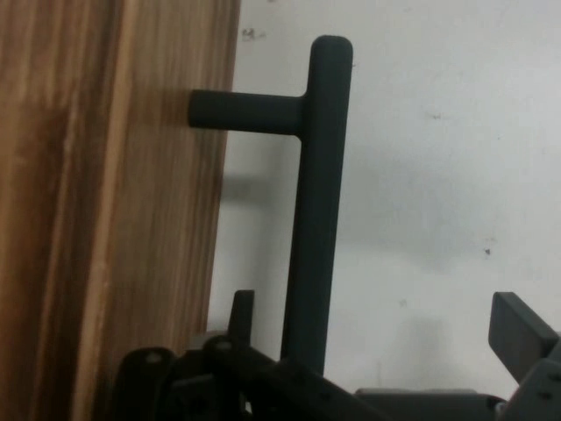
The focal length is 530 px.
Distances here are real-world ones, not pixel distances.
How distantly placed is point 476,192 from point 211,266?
131mm

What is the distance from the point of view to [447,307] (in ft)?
0.82

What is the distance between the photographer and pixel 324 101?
7.36 inches

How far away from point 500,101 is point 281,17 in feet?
0.37

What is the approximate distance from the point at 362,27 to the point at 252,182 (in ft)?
0.31

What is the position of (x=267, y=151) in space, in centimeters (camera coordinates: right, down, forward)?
(-0.7, -2.9, 26.5)

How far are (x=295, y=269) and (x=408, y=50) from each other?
5.34 inches

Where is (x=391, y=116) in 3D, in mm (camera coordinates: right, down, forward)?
(54, -46, 259)

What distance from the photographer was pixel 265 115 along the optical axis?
189 millimetres

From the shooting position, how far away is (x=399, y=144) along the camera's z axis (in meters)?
0.26

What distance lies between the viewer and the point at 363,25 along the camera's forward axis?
264 mm

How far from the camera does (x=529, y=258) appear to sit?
0.809ft

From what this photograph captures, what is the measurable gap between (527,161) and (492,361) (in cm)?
9.4

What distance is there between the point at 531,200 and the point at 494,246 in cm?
2.7

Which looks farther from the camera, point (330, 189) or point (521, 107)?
point (521, 107)

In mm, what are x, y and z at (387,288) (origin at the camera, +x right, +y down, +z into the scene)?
(51, 37, 254)

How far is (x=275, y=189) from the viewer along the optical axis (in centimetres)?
26.3

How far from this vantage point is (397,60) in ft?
0.86

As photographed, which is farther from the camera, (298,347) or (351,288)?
(351,288)

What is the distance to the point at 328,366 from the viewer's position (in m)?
0.25
